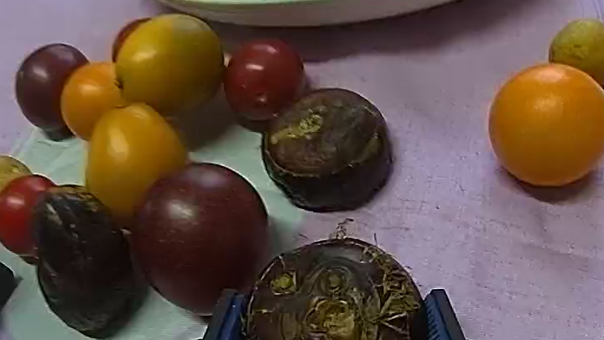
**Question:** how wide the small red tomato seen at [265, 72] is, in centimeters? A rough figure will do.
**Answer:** 3 centimeters

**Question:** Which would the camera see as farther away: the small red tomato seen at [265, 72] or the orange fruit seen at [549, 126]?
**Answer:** the small red tomato

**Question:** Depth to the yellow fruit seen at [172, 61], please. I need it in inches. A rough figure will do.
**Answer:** 6 inches

